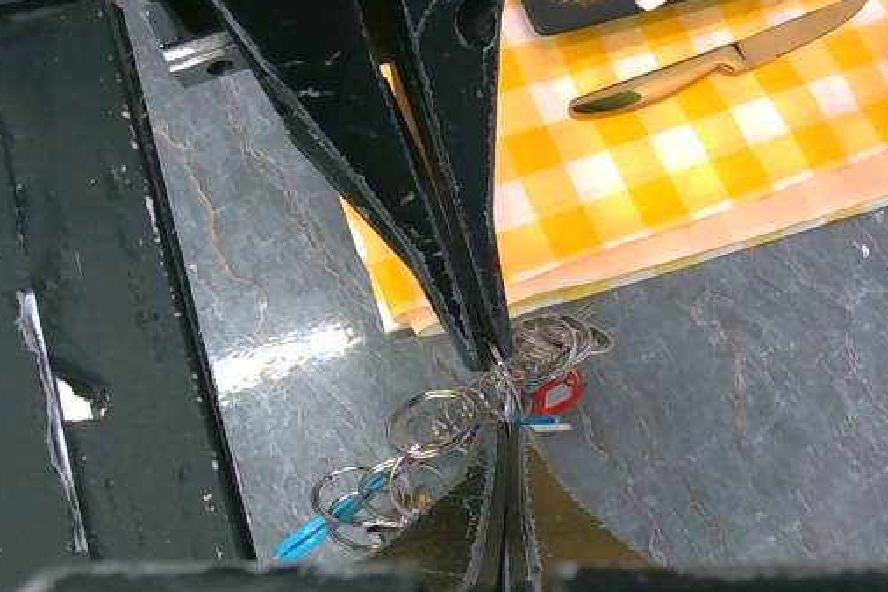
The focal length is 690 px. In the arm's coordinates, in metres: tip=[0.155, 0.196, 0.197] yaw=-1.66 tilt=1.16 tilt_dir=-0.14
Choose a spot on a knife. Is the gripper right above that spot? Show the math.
Knife: at (760, 48)
Spot straight below the gripper: (468, 503)
Gap right in the picture ≈ 0.168 m
Gap up in the picture ≈ 0.260 m
Picture right, in the arm's axes = (cos(yaw), sin(yaw)) = (cos(-1.66), sin(-1.66)) = (-0.089, -0.996)
Picture up, in the arm's axes = (-sin(yaw), cos(yaw)) = (0.996, -0.089)
Move = gap right × picture right + gap up × picture up = 0.168 × (-0.089, -0.996) + 0.260 × (0.996, -0.089) = (0.244, -0.190) m
New position = tip + move = (0.155, 0.196) + (0.244, -0.190) = (0.399, 0.006) m
Length of the move = √(0.244² + (-0.190)²) = 0.309 m
Lined up (within 0.02 m)? 0.309 ≥ 0.02, so no
